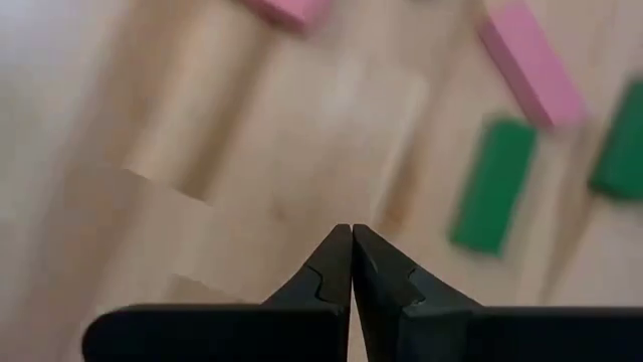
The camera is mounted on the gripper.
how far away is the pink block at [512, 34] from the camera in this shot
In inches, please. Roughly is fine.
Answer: ~7 in
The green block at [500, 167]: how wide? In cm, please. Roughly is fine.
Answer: ~3 cm
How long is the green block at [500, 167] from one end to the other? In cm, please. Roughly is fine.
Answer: ~8 cm
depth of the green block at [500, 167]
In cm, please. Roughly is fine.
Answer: ~18 cm
